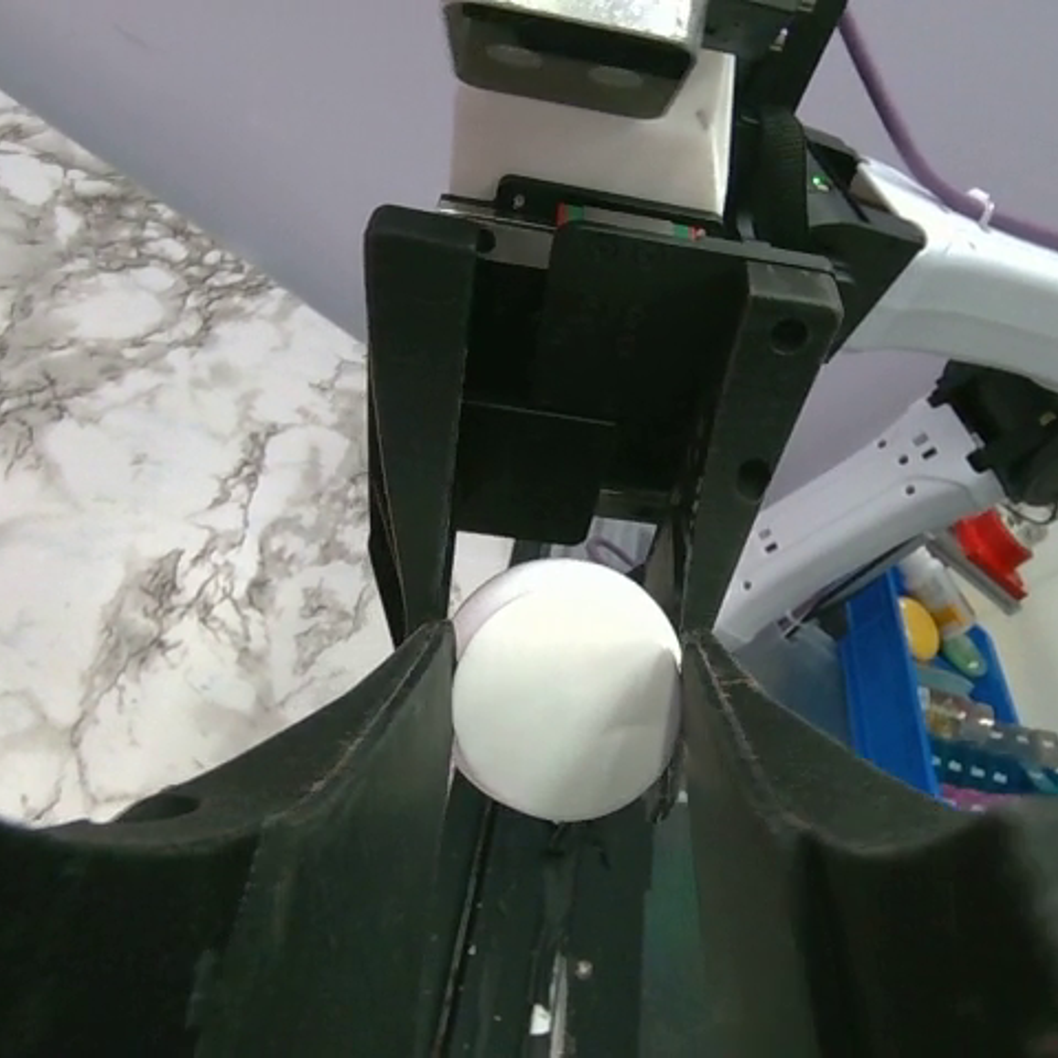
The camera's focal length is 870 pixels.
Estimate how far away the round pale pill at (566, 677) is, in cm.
14.7
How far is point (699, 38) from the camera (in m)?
0.14
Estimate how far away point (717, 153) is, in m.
0.18
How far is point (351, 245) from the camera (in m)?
0.73
